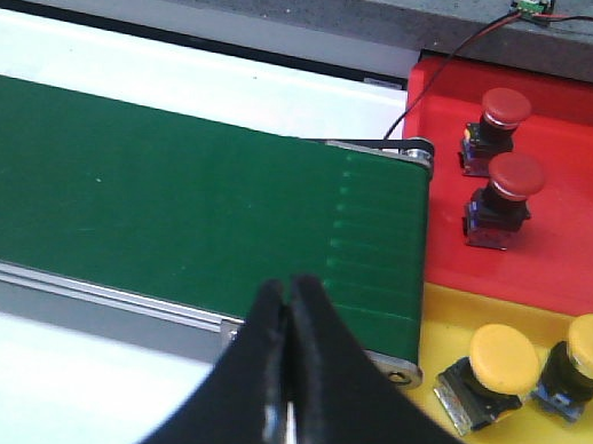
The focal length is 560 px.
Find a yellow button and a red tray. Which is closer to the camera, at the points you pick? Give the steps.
Yellow button: pixel (505, 362), depth ≈ 30.3 cm
Red tray: pixel (580, 259), depth ≈ 44.2 cm
Compare the depths: 30.3 < 44.2
Closer to the camera: yellow button
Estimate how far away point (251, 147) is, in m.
0.403
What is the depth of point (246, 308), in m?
0.322
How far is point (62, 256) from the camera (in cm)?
33.6
